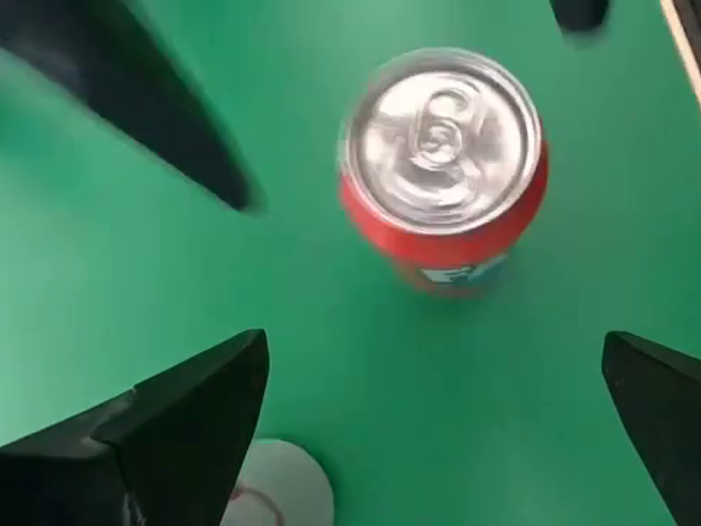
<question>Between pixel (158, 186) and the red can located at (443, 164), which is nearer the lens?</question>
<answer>the red can located at (443, 164)</answer>
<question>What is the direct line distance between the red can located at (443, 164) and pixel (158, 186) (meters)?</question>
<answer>approx. 0.216 m</answer>
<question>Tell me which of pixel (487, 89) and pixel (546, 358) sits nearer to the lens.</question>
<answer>pixel (487, 89)</answer>
